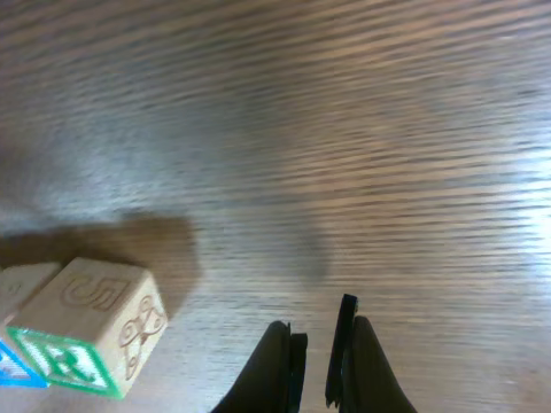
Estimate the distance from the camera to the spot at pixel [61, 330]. 0.111 m
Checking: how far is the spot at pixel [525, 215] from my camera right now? 0.083 m
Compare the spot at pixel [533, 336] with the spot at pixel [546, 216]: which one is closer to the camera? the spot at pixel [546, 216]
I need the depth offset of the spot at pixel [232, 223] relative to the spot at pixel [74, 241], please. -0.023 m
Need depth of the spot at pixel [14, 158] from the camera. 0.115 m
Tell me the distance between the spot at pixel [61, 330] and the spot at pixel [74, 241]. 0.032 m
